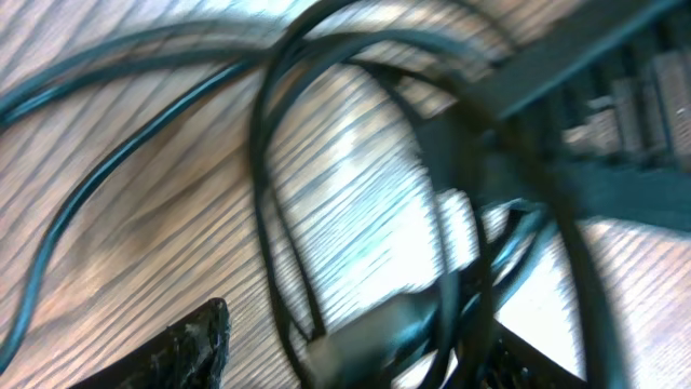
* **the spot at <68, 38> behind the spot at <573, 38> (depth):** 2.3 inches.
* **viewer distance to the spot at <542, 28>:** 6.0 inches.
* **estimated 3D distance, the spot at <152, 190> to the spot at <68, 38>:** 2.3 inches.
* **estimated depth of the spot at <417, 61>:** 5.7 inches.
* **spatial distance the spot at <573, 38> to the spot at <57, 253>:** 7.2 inches.
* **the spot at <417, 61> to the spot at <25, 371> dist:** 8.5 inches.
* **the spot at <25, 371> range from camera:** 6.0 inches.
